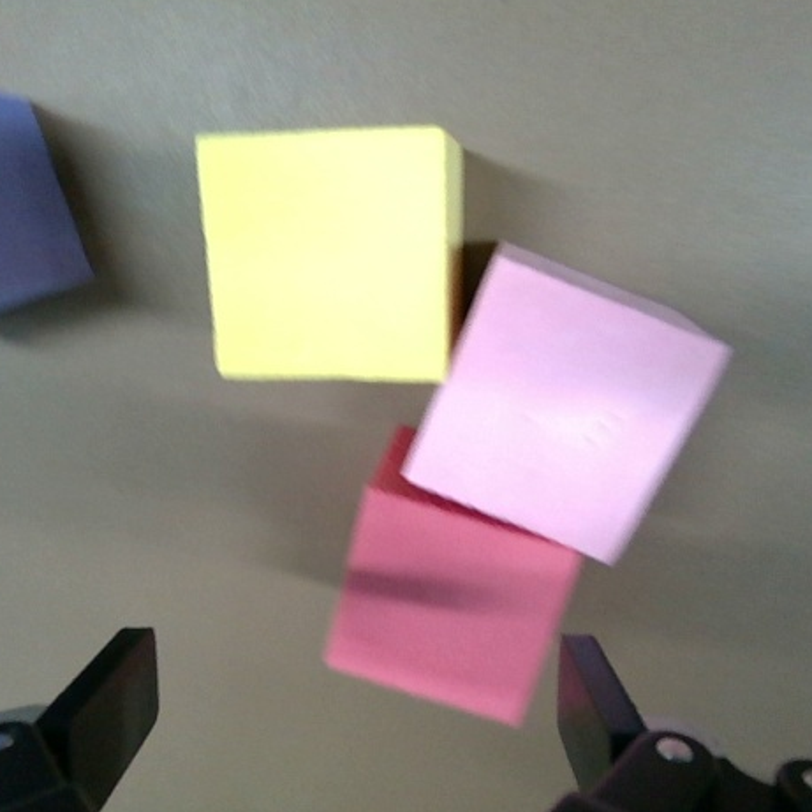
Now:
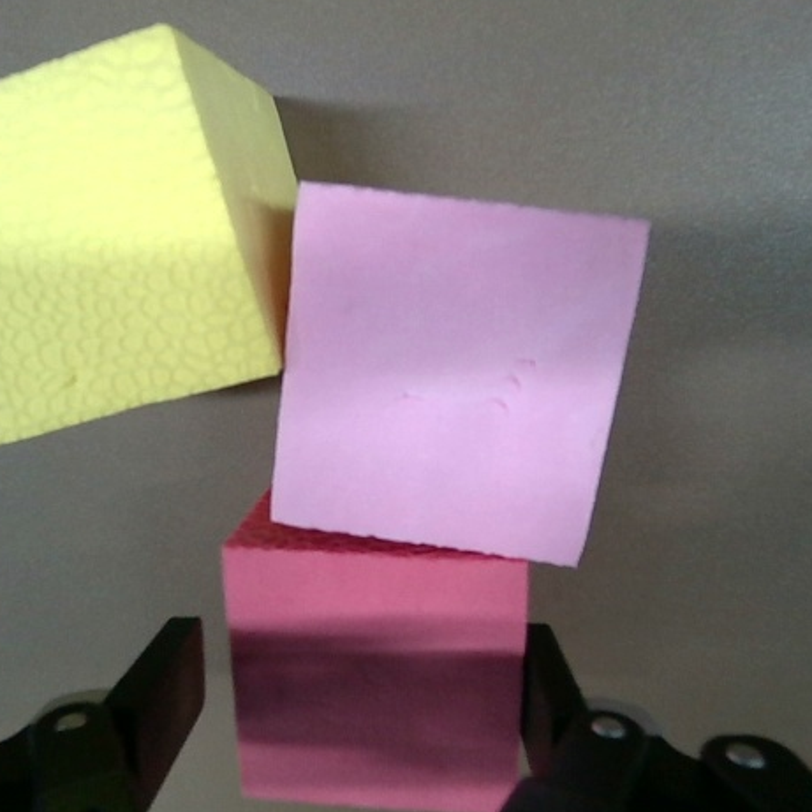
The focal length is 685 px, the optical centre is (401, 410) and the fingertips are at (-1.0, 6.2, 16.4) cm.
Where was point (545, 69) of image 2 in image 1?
[678, 175]
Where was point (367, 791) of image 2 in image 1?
[416, 680]
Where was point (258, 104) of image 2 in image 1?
[460, 165]
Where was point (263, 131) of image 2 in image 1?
[460, 186]
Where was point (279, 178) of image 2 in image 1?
[458, 221]
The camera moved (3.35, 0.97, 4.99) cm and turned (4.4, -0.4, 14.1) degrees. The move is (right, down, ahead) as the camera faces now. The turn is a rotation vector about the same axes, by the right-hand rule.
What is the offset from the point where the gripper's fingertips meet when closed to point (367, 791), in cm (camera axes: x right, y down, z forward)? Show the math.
Same point in image 1: (416, 680)
Lens distortion: small
Corrected for the turn = (416, 680) rotated by (-4.4, 0.4, -14.1) degrees = (495, 729)
Disparity in x = 495 − 367 = 128 px
Pixels from centre = 495 − 401 = 94 px
Depth = (focal length × move right − pixels from centre × move ahead) ÷ disparity = (685 × 3.35 − 94 × 4.99) ÷ 128 = (2294.75 − 469.06) ÷ 128 = 1825.69 ÷ 128 = 14.3 cm
Right of the camera = (x − centre x) × depth ÷ focal length = (367 − 401) × 14.3 ÷ 685 = -0.7 cm
Down from the camera = (y − centre y) × depth ÷ focal length = (791 − 410) × 14.3 ÷ 685 = 8.0 cm
From the fingertips = (right, down, depth) − fingertips = (-0.7, 8.0, 14.3) − (-1.0, 6.2, 16.4) = (0.3, 1.8, -2.1) cm
Would the fingertips close on that exact spot? maybe
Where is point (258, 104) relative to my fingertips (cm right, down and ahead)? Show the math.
Same point in image 1: (460, 165)
Lens distortion: small
Corrected for the turn = (460, 165) rotated by (-4.4, 0.4, -14.1) degrees = (410, 215)
Disparity in x = 410 − 258 = 152 px
Pixels from centre = 410 − 401 = 9 px
Depth = (focal length × move right − pixels from centre × move ahead) ÷ disparity = (685 × 3.35 − 9 × 4.99) ÷ 152 = (2294.75 − 44.91) ÷ 152 = 2249.84 ÷ 152 = 14.8 cm
Right of the camera = (x − centre x) × depth ÷ focal length = (258 − 401) × 14.8 ÷ 685 = -3.1 cm
Down from the camera = (y − centre y) × depth ÷ focal length = (104 − 410) × 14.8 ÷ 685 = -6.6 cm
From the fingertips = (right, down, depth) − fingertips = (-3.1, -6.6, 14.8) − (-1.0, 6.2, 16.4) = (-2.1, -12.8, -1.6) cm
Would the fingertips close on that exact spot? no
